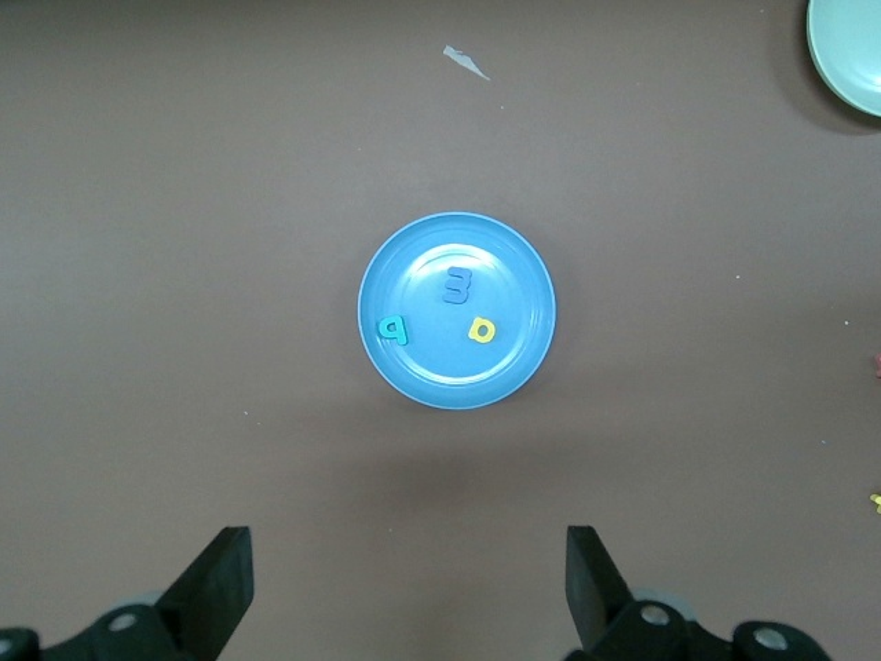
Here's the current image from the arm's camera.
Could you tell me the width of the blue plate? No need to be exact.
=> Somewhere near 20 cm.
Camera-to-blue plate range? No need to be exact.
=> Depth: 56 cm.
